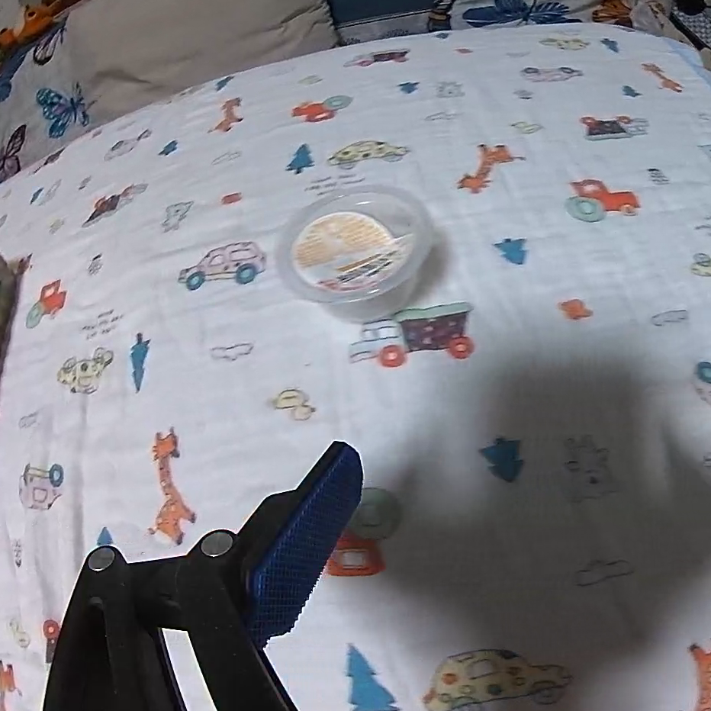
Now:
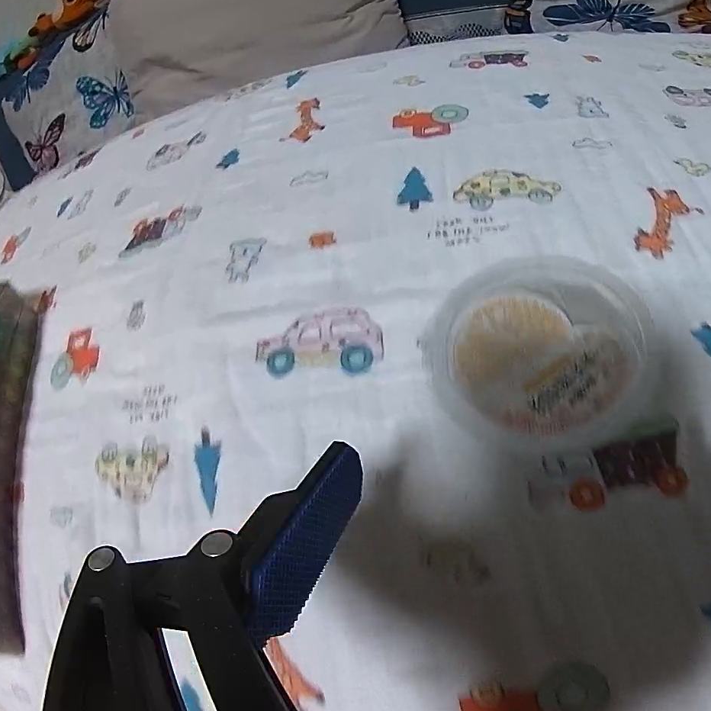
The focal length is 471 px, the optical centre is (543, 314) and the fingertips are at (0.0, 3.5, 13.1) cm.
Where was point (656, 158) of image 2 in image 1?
[495, 123]
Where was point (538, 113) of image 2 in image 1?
[406, 97]
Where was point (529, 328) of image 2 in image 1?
[354, 235]
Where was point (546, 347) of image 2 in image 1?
[366, 247]
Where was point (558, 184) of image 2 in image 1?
[407, 147]
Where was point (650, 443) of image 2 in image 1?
[445, 320]
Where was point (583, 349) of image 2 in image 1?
[392, 249]
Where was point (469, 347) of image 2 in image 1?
[306, 246]
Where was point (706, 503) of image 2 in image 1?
[490, 365]
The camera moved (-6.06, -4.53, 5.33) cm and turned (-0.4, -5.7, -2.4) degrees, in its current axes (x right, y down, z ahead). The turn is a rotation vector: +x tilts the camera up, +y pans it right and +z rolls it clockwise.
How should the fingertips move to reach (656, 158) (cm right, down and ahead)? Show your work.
Match in image 1: (495, 123)
Lens distortion: too large to triangulate
Depth ≈ 24.9 cm
Right of the camera ≈ 6.4 cm
Down from the camera ≈ -8.8 cm
From the fingertips = (right, down, depth) - fingertips = (6.4, -8.8, 24.9) - (0.0, 3.5, 13.1) = (6.4, -12.3, 11.8) cm
Between the fingers? no
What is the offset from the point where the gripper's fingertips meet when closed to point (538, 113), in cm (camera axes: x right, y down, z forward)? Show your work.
Match in image 1: (406, 97)
Lens distortion: too large to triangulate
Depth ≈ 26.6 cm
Right of the camera ≈ -0.3 cm
Down from the camera ≈ -12.1 cm
From the fingertips = (right, down, depth) - fingertips = (-0.3, -12.1, 26.6) - (0.0, 3.5, 13.1) = (-0.3, -15.6, 13.5) cm
Between the fingers? no
